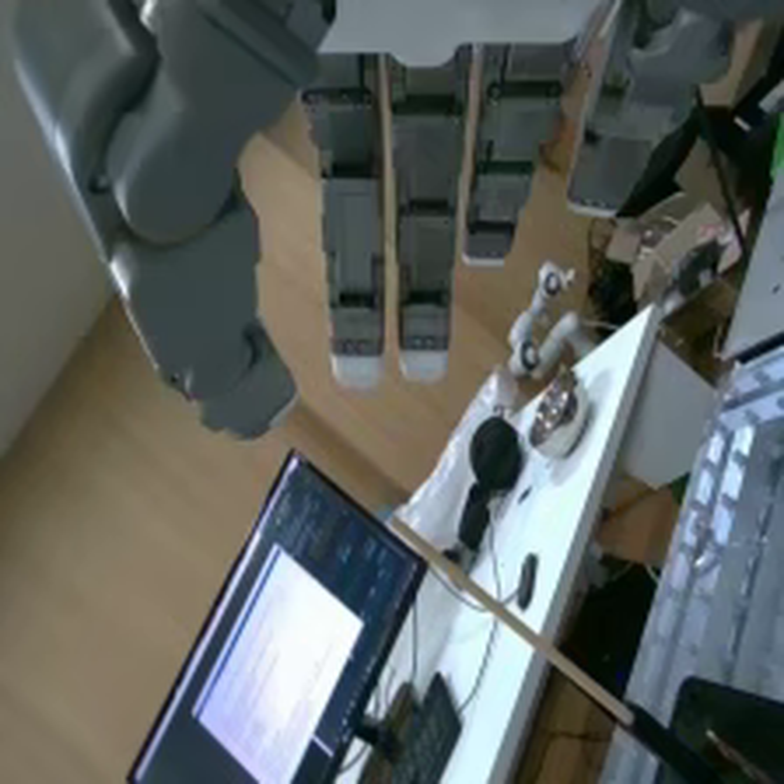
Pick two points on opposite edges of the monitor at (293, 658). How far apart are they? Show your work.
Real span ≈ 32.8 cm
Edge pixels: (208, 616), (368, 696)
Apparent span = √((368 - 208)² + (696 - 616)²) = 179 px
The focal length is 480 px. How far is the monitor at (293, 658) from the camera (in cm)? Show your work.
Depth = focal length · real span / apparent span = 480 · 32.8 / 179 = 88.0 cm
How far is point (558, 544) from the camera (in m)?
0.654
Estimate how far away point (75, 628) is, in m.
2.359
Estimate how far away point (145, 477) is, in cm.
255.5
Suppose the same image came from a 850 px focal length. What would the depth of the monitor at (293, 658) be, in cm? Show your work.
Depth = focal length · real span / apparent span = 850 · 32.8 / 179 = 155.8 cm
